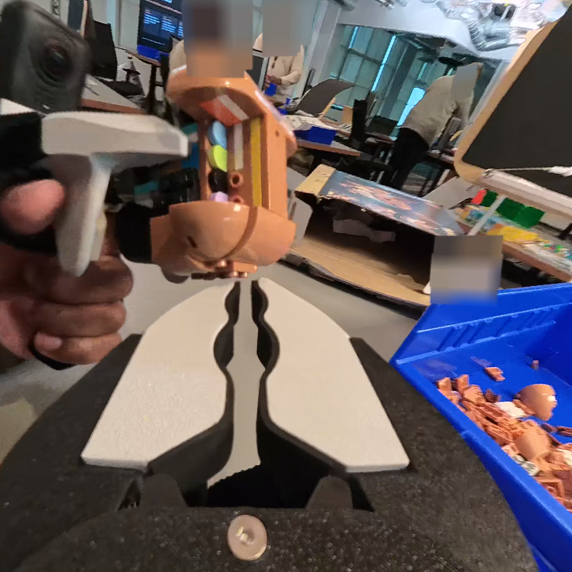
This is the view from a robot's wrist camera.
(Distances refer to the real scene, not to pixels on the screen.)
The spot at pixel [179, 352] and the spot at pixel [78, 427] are 2.9cm apart.
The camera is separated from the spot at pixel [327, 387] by 8.1cm.
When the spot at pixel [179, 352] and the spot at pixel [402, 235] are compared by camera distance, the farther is the spot at pixel [402, 235].
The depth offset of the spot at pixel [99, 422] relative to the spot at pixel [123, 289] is -10.6cm.
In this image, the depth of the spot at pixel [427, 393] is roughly 23.8cm.
